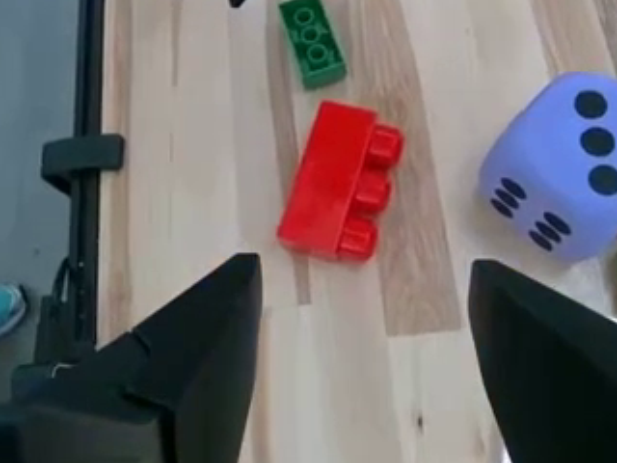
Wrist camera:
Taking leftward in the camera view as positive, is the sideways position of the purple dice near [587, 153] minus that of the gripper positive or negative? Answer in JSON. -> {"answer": "negative"}
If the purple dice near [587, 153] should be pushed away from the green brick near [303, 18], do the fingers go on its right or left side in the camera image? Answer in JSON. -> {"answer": "left"}
